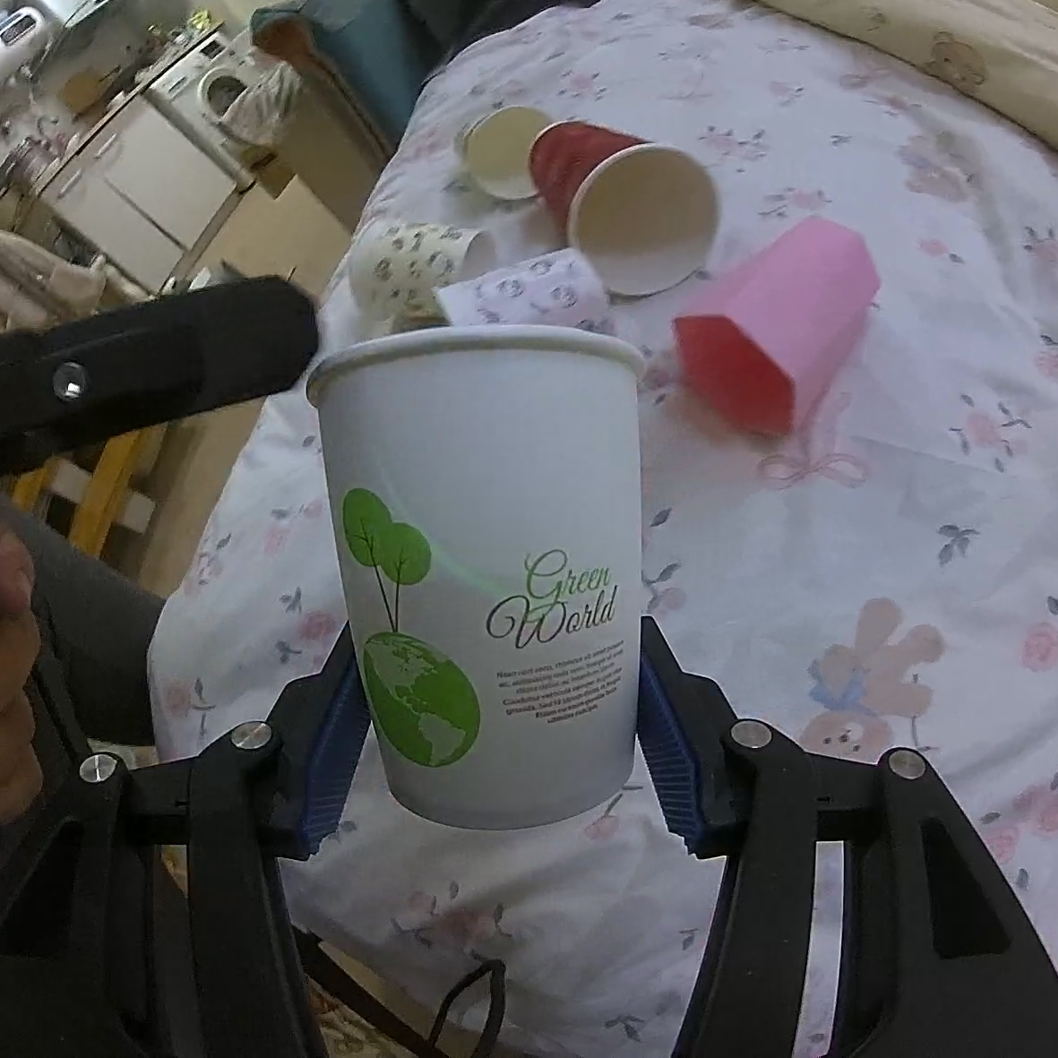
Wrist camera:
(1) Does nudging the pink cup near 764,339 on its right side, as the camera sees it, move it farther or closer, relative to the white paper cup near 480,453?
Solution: closer
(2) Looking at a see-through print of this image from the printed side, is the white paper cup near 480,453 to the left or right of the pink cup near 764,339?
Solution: left
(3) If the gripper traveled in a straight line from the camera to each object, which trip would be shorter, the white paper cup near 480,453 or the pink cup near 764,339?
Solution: the white paper cup
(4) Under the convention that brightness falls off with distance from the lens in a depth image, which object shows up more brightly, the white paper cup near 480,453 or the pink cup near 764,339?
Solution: the white paper cup
